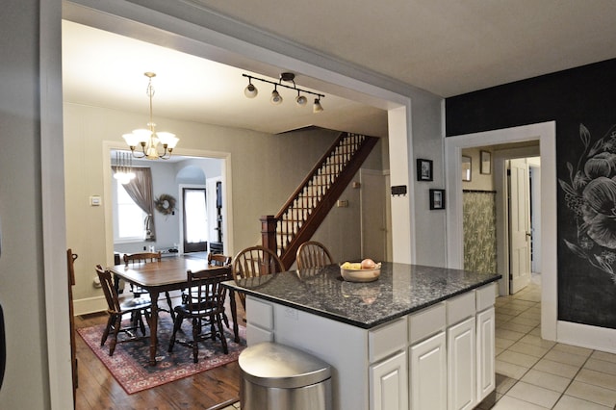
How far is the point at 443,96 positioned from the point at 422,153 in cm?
83

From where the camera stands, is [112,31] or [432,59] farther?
[432,59]

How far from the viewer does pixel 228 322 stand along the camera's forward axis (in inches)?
169

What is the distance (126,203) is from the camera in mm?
9984

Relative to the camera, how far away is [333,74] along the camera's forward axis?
3.18 meters

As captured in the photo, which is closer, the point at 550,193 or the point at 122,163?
the point at 550,193

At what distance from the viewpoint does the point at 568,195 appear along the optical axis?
3660 mm

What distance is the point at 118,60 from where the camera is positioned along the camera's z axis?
329cm

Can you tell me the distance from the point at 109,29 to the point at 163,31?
30 cm

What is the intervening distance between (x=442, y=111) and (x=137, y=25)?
3.58 meters

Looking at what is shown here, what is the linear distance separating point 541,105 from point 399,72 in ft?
5.11

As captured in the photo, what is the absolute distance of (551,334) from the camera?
3750 millimetres

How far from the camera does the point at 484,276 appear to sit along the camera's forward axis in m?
2.56

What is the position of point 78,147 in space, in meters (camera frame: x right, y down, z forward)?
(-2.95, -0.74, 4.74)

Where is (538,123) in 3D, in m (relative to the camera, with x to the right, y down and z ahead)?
(2.39, -0.84, 3.82)

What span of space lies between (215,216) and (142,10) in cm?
749

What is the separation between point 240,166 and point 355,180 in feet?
6.86

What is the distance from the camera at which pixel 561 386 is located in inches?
110

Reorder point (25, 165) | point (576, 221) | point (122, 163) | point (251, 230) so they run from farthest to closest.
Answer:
1. point (122, 163)
2. point (251, 230)
3. point (576, 221)
4. point (25, 165)

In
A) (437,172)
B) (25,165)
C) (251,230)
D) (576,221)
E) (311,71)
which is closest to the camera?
(25,165)

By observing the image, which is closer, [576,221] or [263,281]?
[263,281]

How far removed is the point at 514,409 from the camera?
8.09 ft

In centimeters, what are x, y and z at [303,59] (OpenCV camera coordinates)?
(-3, -117, 296)
